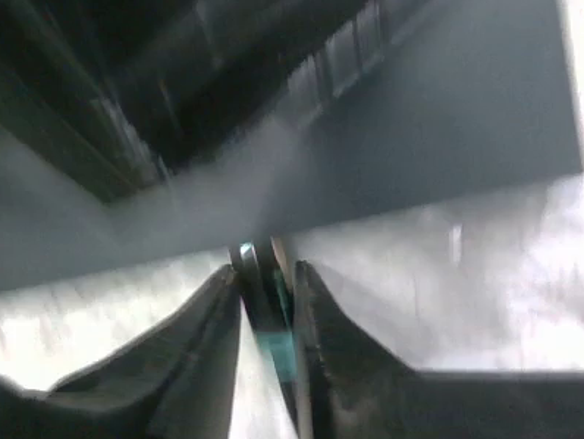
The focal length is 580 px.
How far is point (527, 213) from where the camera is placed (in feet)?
0.467

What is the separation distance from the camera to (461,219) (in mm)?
145

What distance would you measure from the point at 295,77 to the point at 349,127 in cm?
5.6

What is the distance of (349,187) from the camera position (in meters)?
0.145

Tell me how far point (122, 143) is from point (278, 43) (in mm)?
27

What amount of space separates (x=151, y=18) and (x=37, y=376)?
0.499ft

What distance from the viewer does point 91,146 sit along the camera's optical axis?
6.5 centimetres

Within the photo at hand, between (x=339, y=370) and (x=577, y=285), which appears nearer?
(x=339, y=370)

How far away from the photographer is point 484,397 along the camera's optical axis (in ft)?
0.110

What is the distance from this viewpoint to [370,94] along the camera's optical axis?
0.134m

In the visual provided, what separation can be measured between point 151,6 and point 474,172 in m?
0.097

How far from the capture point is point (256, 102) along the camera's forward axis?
0.271 feet

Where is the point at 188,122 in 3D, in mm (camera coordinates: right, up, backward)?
(-14, 13, -80)

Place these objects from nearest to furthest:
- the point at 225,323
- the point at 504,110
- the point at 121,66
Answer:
the point at 121,66
the point at 225,323
the point at 504,110

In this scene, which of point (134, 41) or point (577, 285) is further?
point (577, 285)

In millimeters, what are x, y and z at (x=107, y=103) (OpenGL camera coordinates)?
(-20, 13, -64)

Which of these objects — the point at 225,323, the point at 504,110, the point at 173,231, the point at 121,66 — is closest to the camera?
the point at 121,66

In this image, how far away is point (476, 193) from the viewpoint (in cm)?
14.3

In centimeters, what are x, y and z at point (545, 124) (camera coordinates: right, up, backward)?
(5.9, 2.2, -13.5)

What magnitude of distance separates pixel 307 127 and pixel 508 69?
0.048 meters

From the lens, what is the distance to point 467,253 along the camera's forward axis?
0.148 m

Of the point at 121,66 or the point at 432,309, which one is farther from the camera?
the point at 432,309

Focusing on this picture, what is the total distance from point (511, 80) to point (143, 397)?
108mm
